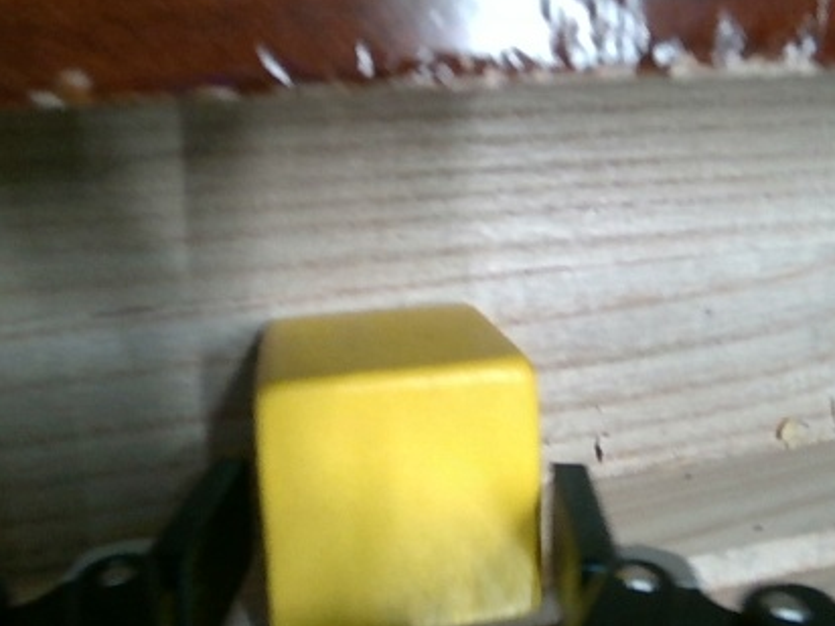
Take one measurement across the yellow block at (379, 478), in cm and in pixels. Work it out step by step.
True span ≈ 4.9 cm
Endpoints: (257, 488), (542, 467)
Span in pixels = sqrt((542 - 257)^2 + (488 - 467)^2) = 286 px
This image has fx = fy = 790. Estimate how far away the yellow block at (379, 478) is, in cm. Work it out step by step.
Depth = focal length * true span / span in pixels = 790 * 4.9 / 286 = 13.5 cm
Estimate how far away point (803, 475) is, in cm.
19.5
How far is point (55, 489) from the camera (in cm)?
17.1
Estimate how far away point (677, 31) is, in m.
0.099
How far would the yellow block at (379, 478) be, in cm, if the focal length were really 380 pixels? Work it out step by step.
Depth = focal length * true span / span in pixels = 380 * 4.9 / 286 = 6.5 cm
